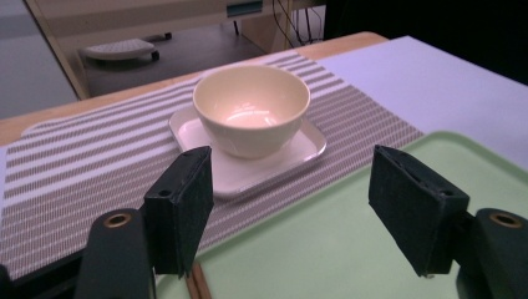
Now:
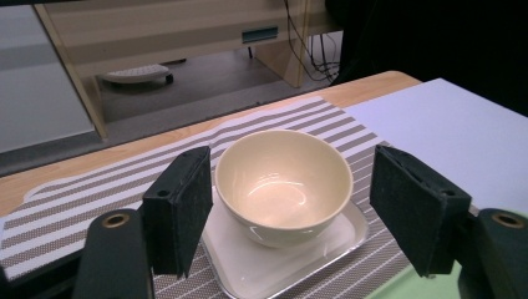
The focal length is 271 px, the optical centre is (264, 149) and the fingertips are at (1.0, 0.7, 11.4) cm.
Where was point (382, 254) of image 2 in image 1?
[339, 165]
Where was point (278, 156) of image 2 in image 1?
[252, 89]
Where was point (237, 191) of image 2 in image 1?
[216, 116]
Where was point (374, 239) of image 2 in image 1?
[333, 156]
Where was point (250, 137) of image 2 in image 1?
[226, 70]
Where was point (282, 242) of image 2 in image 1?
[252, 150]
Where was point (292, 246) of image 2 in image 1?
[262, 156]
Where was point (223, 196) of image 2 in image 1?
[201, 112]
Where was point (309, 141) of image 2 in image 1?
[277, 73]
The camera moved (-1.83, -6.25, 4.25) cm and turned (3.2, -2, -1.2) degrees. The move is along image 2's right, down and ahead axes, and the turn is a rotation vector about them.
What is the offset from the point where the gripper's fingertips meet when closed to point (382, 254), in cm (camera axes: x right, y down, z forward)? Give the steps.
In image 1: (339, 165)
Lens distortion: small
With the camera's turn undone = (339, 165) rotated by (-3.2, 2, 1.2) degrees = (349, 182)
Shift in y = 182 - 254 = -72 px
Pixels from centre = 182 - 149 = 33 px
Depth = (focal length * move down - pixels from centre * move ahead) / shift = (271 * (-6.25) - 33 * 4.25) / (-72) = (-1693.75 - 140.25) / (-72) = -1834 / (-72) = 25.5 cm
Right of the camera ~ 11.2 cm
Down from the camera ~ 9.9 cm
From the fingertips = (right, down, depth) - fingertips = (11.2, 9.9, 25.5) - (1.0, 0.7, 11.4) = (10.2, 9.2, 14.1) cm
Between the fingers? no
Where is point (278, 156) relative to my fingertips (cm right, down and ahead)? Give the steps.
In image 1: (252, 89)
Lens distortion: small
With the camera's turn undone = (252, 89) rotated by (-3.2, 2, 1.2) degrees = (263, 105)
Shift in y = 105 - 156 = -51 px
Pixels from centre = 105 - 149 = -44 px
Depth = (focal length * move down - pixels from centre * move ahead) / shift = (271 * (-6.25) - (-44) * 4.25) / (-51) = (-1693.75 - (-187)) / (-51) = -1506.75 / (-51) = 29.5 cm
Right of the camera = (x - centre x) * depth / focal length = (278 - 264) * 29.5 / 271 = 1.5 cm
Down from the camera = (y - centre y) * depth / focal length = (156 - 149) * 29.5 / 271 = 0.8 cm
From the fingertips = (right, down, depth) - fingertips = (1.5, 0.8, 29.5) - (1.0, 0.7, 11.4) = (0.5, 0.1, 18.1) cm
Between the fingers? no
